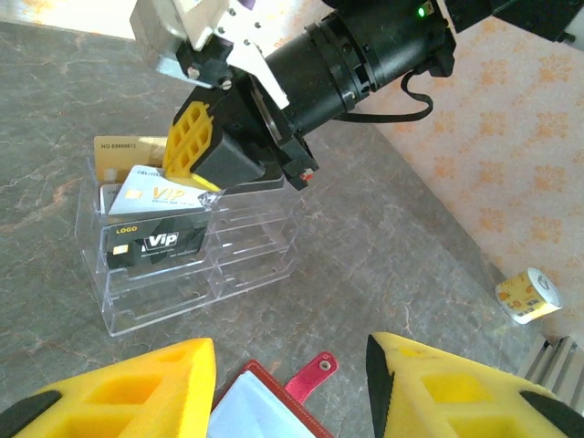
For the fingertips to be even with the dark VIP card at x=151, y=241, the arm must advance 0.185m.
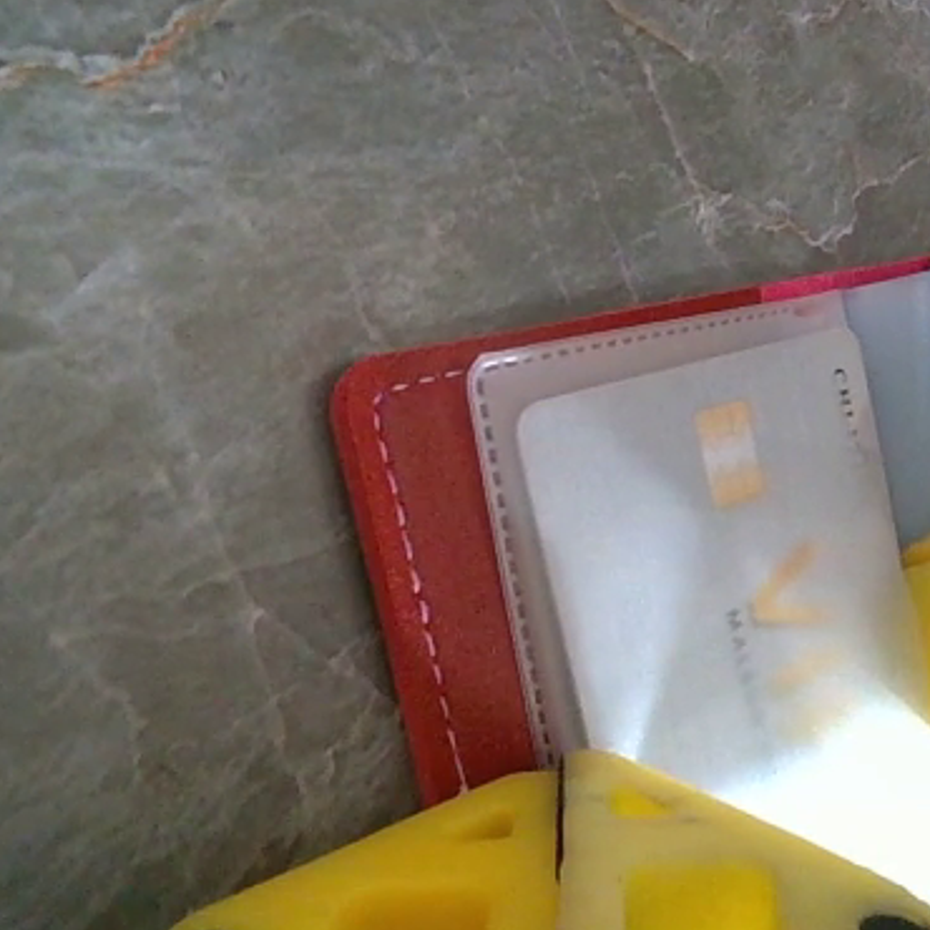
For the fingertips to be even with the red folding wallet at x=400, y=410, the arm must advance 0.012m.
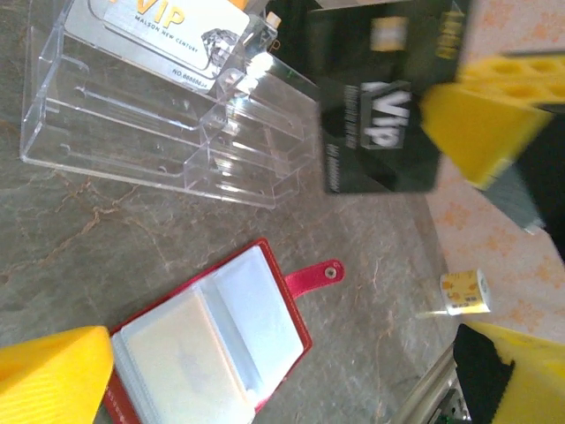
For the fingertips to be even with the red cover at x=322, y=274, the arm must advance 0.179m.
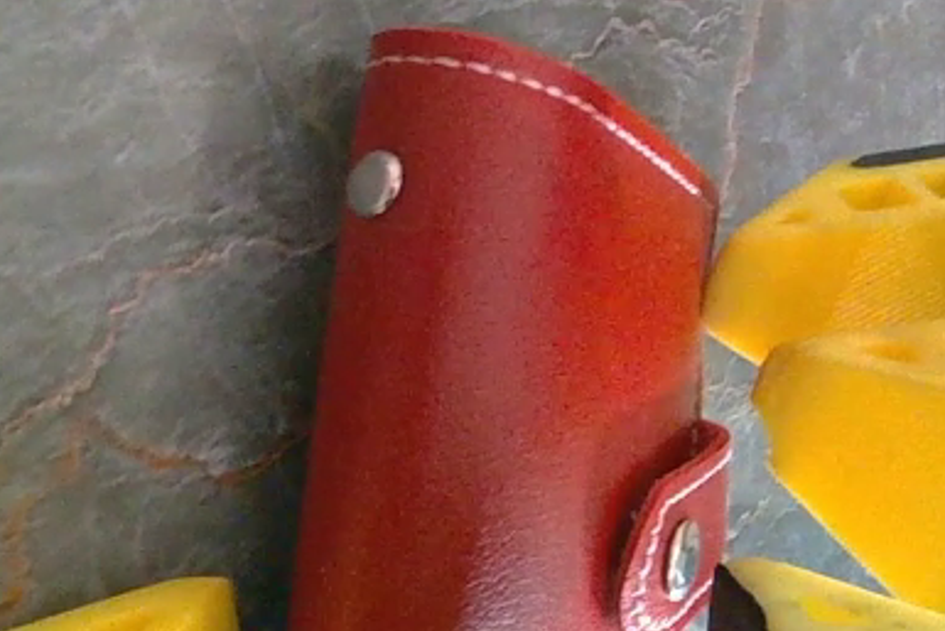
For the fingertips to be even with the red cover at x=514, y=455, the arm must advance 0.008m.
